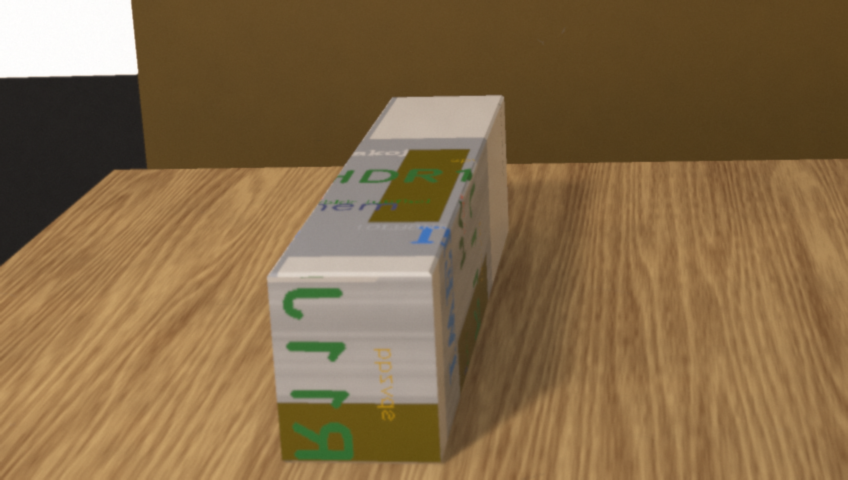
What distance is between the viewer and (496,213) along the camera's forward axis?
51.4 cm

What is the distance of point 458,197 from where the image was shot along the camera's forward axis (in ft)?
1.398

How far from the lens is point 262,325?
1.571 feet

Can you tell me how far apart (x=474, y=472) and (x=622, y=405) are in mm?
51

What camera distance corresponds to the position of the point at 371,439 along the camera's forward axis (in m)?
0.382

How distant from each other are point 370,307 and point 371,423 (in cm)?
2.8

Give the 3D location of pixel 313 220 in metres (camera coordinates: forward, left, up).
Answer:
(0.412, 0.028, 0.005)

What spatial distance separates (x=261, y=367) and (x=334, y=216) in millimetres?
56

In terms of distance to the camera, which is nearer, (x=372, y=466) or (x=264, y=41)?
(x=372, y=466)

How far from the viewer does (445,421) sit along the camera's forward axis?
1.279ft

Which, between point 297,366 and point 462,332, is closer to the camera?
point 297,366

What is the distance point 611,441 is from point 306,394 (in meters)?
0.073

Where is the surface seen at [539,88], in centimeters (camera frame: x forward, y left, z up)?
(71.3, -5.0, 6.5)

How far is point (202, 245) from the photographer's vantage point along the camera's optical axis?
1.830 ft

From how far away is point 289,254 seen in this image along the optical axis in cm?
38.6

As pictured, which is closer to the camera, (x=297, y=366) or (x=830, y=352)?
(x=297, y=366)

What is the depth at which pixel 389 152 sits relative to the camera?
47.5cm
